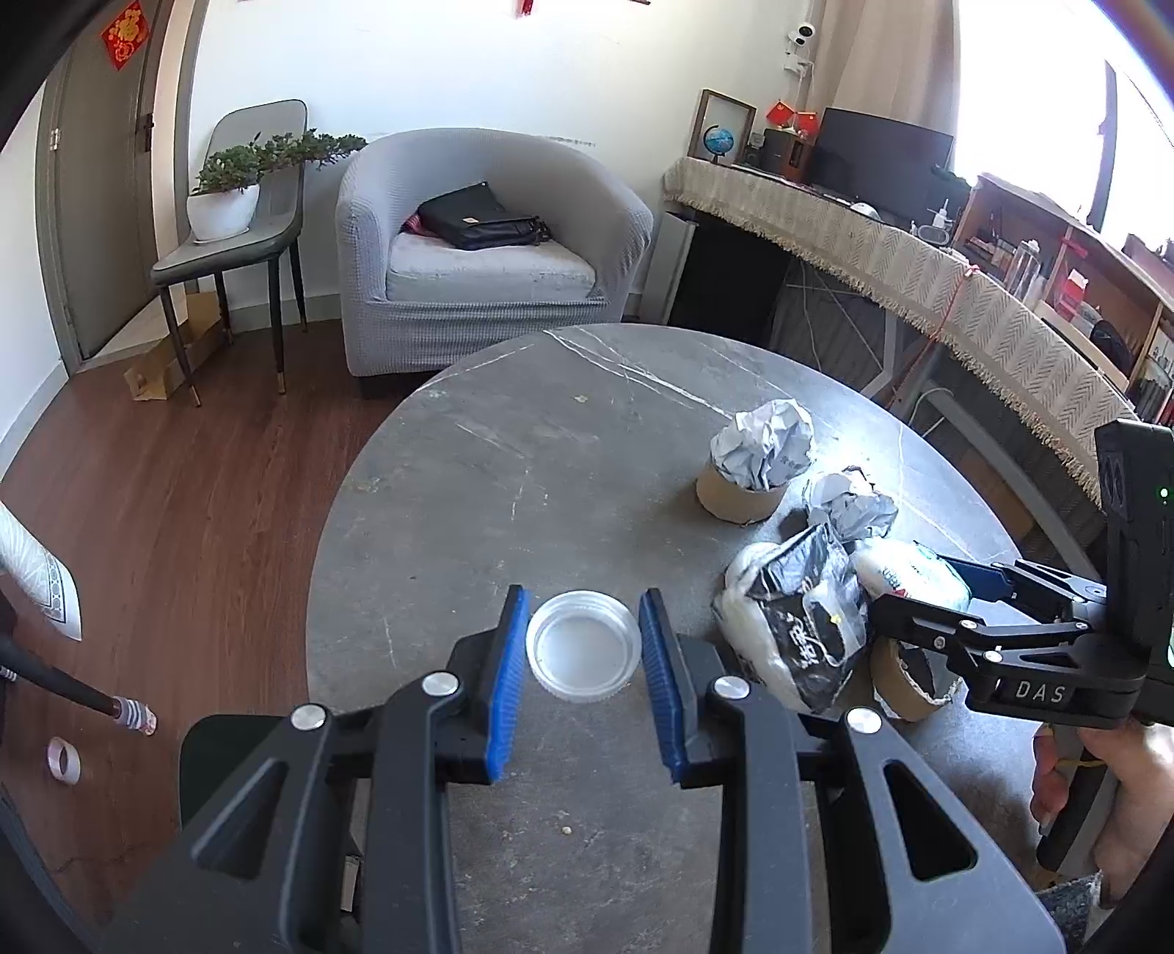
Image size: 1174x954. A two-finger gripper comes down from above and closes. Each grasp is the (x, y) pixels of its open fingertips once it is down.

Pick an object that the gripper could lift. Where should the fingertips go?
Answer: [[682, 451], [833, 466]]

